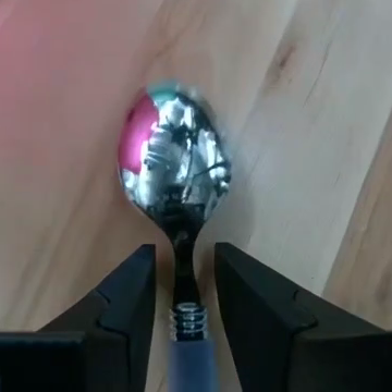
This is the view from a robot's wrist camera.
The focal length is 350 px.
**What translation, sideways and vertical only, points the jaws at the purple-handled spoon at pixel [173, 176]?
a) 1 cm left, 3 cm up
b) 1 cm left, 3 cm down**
a)

